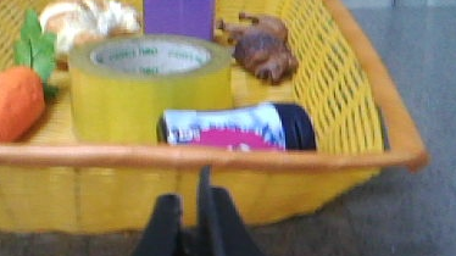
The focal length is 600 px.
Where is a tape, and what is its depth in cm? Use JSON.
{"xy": [128, 81], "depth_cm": 36.0}
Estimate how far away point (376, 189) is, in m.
0.348
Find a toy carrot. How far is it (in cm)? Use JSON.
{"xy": [11, 103], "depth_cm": 39.4}
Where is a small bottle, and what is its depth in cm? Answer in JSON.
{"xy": [268, 124], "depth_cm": 31.0}
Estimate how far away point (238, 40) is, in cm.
51.3
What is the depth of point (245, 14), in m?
0.583
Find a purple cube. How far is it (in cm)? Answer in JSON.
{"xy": [179, 1], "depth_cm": 51.5}
